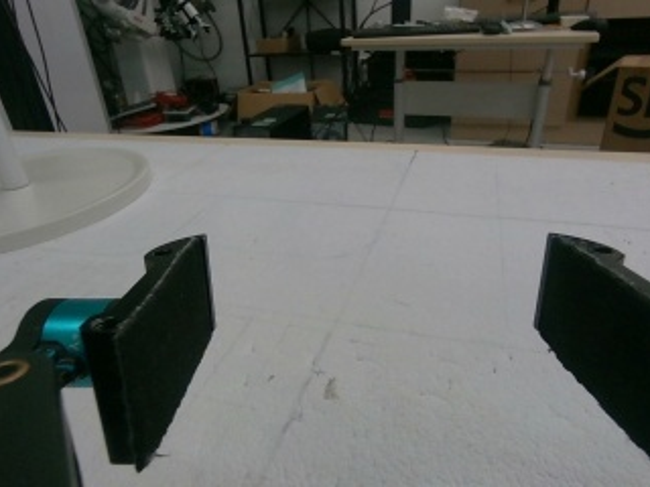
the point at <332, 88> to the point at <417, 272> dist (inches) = 110
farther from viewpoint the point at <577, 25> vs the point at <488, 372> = point at <577, 25>
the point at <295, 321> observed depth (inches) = 8
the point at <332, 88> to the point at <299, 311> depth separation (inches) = 103
